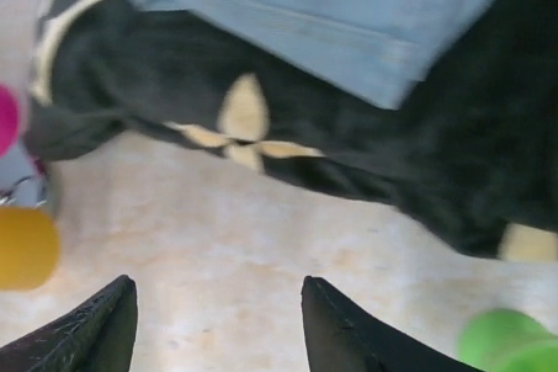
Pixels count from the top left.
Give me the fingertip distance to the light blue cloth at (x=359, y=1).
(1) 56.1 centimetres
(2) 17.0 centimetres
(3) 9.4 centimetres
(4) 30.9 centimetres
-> (2) 17.0 centimetres
